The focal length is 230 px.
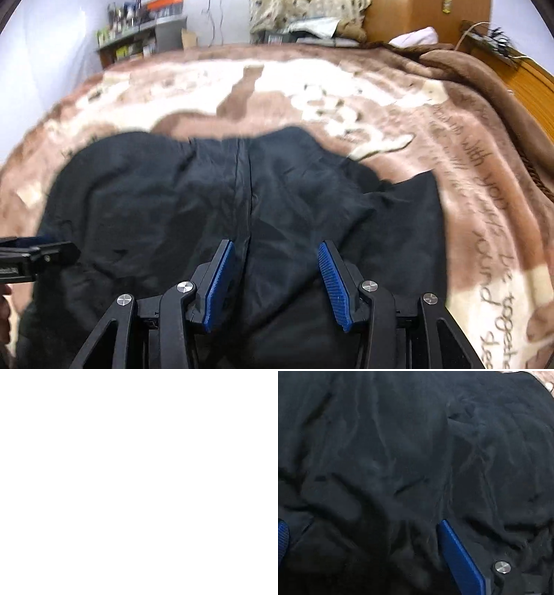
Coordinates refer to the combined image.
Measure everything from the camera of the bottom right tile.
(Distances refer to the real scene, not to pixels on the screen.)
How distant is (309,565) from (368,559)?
0.03 meters

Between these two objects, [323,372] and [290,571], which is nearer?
[290,571]

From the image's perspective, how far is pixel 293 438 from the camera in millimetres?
117

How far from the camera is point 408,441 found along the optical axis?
0.459 ft

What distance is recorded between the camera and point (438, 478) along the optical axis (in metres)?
0.14

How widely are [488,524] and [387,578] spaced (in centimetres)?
7.4

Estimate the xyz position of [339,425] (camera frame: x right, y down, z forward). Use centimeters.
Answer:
(-4.6, -3.5, 13.1)

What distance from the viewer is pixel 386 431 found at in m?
0.14

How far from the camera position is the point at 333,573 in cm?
11.2

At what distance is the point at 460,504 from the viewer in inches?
5.91

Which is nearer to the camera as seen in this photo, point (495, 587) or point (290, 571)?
point (495, 587)

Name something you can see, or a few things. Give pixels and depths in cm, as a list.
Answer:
- large black garment (367, 422): 13.5 cm

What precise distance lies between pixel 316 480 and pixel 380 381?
0.260 feet

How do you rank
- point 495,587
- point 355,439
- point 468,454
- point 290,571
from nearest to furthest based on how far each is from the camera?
point 495,587 → point 290,571 → point 355,439 → point 468,454

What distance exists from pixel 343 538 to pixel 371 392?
9.4 cm

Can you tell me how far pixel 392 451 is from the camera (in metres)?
0.14

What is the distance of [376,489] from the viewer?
12.5 centimetres

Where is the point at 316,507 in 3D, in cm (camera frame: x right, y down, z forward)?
(-5.3, 1.4, 11.5)
